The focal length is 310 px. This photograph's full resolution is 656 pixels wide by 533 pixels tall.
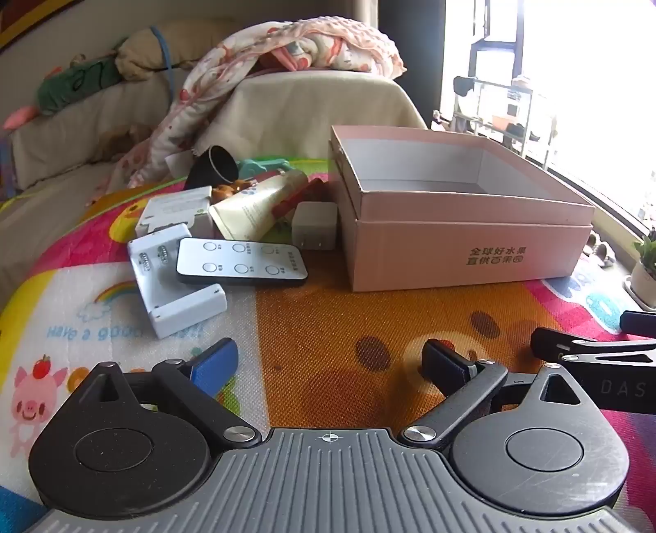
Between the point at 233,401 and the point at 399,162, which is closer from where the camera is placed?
the point at 233,401

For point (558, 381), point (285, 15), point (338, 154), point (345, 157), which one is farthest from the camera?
point (285, 15)

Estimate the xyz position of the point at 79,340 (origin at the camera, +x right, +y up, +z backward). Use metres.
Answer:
(-0.159, -0.044, -0.144)

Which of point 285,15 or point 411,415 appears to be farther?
point 285,15

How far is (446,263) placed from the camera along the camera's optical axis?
18.4 cm

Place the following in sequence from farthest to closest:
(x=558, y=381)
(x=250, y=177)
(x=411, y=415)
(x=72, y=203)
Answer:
(x=72, y=203)
(x=250, y=177)
(x=411, y=415)
(x=558, y=381)

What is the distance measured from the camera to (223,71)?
37.3 centimetres

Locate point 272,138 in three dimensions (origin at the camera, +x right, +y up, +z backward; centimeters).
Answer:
(-8.2, 19.3, -41.3)

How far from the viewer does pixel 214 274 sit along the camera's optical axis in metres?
0.173

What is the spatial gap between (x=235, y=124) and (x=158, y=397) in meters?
0.390

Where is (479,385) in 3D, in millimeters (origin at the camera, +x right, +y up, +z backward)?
(43, -33, -76)

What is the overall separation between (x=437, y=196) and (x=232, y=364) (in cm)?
13.6

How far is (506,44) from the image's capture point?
68.34 inches

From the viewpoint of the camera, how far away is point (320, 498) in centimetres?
4.1

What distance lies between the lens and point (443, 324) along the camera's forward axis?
172 millimetres

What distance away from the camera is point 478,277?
0.194 metres

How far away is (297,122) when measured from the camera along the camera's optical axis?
15.96 inches

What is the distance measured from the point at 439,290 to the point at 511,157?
0.197 meters

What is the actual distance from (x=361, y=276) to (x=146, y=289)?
5.28 inches

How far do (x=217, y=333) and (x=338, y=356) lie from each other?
0.231 feet

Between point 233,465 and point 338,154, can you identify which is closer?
point 233,465

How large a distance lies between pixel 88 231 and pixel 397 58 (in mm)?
616

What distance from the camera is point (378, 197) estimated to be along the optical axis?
0.156 m
